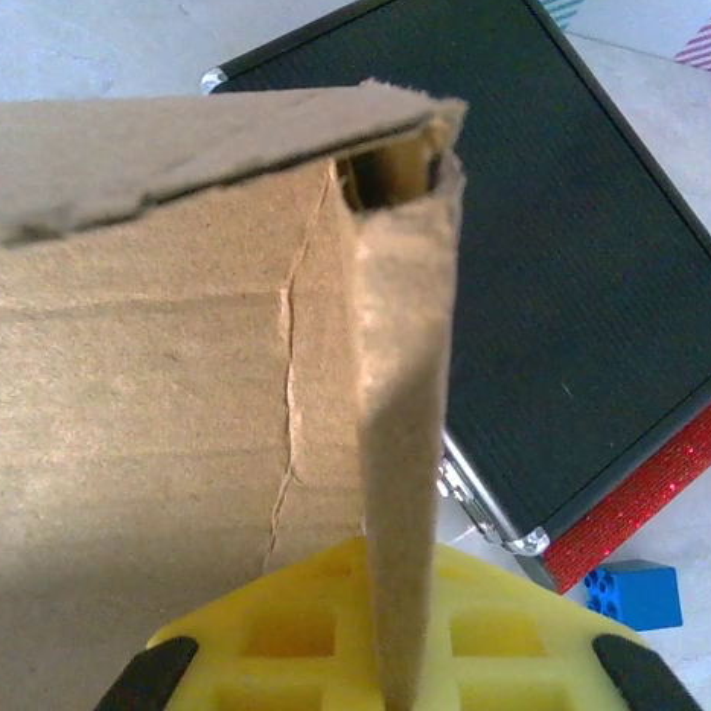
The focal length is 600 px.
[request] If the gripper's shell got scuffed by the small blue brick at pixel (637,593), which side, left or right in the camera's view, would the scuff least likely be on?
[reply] Left
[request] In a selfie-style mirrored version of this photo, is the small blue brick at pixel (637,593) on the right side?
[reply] No
